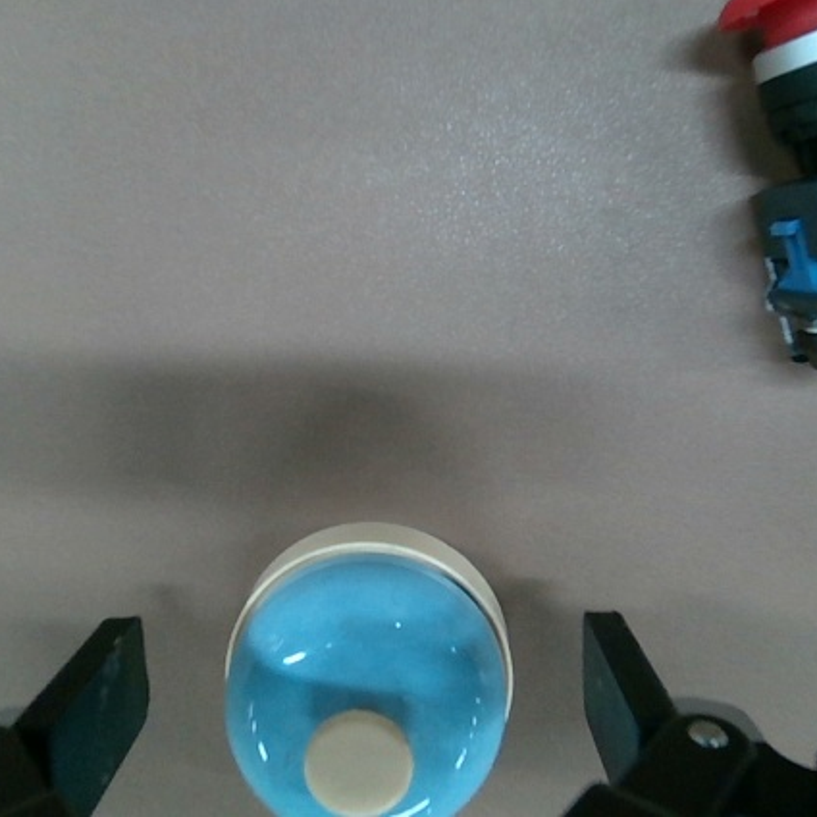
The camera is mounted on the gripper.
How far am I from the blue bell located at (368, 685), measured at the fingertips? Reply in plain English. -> The straight-line distance between the gripper tips and the blue bell located at (368, 685) is 2.7 centimetres.
